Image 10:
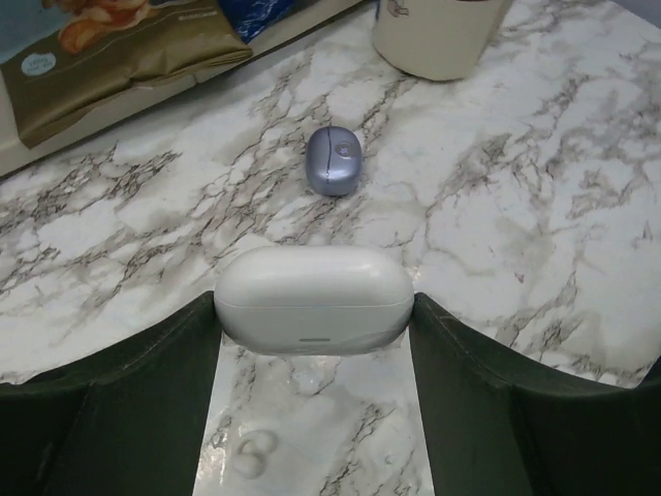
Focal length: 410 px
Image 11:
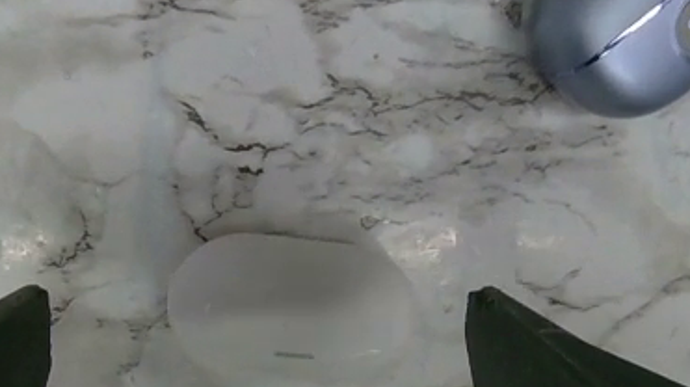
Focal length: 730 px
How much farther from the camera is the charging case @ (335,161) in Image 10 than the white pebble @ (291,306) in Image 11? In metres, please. 0.111 metres
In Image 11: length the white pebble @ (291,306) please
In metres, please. 0.073 metres
